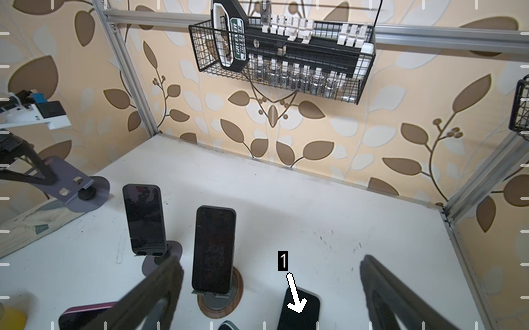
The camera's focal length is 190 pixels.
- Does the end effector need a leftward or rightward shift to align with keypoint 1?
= right
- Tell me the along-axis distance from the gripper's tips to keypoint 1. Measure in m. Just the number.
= 0.137
